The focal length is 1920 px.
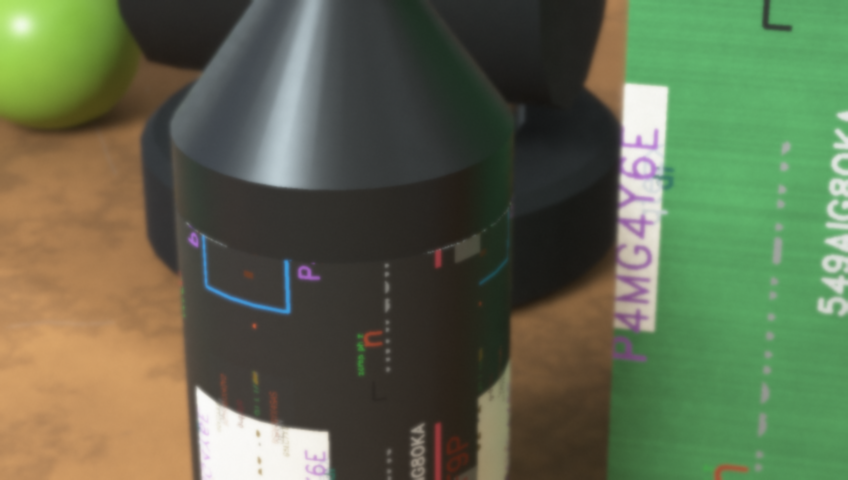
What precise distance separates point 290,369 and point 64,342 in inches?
6.54

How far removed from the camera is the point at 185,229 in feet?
1.239

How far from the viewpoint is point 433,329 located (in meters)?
0.371

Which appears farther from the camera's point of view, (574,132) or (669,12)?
(574,132)

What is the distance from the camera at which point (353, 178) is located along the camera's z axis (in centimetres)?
35.4

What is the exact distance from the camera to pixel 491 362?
38.8 cm

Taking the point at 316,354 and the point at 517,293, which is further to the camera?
the point at 517,293

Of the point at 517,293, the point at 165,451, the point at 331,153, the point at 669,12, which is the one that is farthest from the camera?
the point at 517,293

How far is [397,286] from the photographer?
0.364 metres

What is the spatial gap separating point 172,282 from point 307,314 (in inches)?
7.68

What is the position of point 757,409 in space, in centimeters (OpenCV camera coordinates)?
(7.2, 3.7, 41.7)

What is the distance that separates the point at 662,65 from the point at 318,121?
0.077 m

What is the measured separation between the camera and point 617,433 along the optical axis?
0.428m

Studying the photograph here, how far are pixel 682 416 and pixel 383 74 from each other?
4.50 inches

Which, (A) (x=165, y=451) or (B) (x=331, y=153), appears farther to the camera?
(A) (x=165, y=451)

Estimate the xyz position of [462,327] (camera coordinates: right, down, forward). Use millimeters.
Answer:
(8, 17, 376)

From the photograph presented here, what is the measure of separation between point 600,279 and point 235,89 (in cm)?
21.3

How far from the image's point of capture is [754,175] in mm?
395

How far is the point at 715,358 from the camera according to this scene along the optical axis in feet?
1.360

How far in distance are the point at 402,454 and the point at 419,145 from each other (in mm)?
64

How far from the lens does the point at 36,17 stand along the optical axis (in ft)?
2.046

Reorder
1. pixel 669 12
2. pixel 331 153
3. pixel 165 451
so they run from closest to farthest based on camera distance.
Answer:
pixel 331 153 → pixel 669 12 → pixel 165 451

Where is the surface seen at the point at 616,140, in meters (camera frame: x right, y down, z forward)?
(0.056, -0.029, 0.563)
